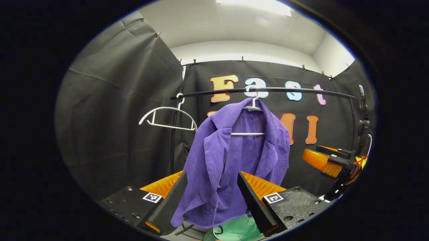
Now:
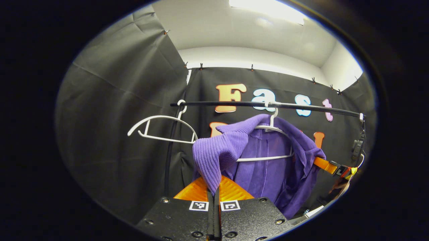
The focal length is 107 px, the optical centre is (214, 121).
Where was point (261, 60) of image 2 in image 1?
[251, 51]
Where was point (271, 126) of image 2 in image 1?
[253, 107]
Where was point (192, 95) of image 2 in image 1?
[189, 89]
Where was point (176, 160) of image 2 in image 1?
[179, 151]
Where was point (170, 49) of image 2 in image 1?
[164, 49]
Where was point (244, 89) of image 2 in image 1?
[236, 80]
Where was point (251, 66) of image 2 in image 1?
[241, 58]
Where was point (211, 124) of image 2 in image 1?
[208, 113]
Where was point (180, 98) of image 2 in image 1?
[178, 92]
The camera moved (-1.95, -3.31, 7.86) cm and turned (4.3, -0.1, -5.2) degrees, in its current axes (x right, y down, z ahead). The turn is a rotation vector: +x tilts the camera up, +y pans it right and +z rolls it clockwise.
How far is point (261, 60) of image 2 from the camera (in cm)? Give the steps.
In image 1: (251, 51)
Lens distortion: too large to triangulate
Depth ≈ 144.8 cm
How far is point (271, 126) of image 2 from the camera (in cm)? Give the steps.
In image 1: (253, 107)
Lens distortion: too large to triangulate
Depth ≈ 26.5 cm
